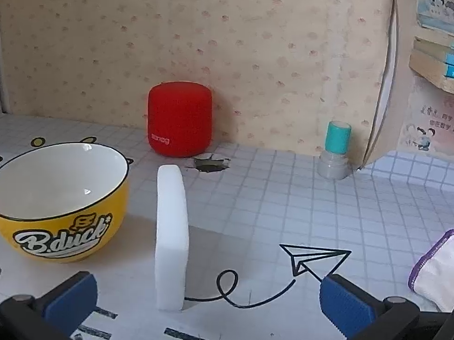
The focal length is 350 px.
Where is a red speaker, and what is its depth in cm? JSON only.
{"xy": [179, 107], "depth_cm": 38.5}
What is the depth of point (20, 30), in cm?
45.1
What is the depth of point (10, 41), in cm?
46.7
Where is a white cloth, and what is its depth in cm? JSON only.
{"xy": [437, 280], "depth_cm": 23.1}
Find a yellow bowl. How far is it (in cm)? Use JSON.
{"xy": [56, 200], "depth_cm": 28.2}
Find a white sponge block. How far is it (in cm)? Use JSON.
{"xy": [172, 225], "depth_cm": 21.2}
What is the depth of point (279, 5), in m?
0.348
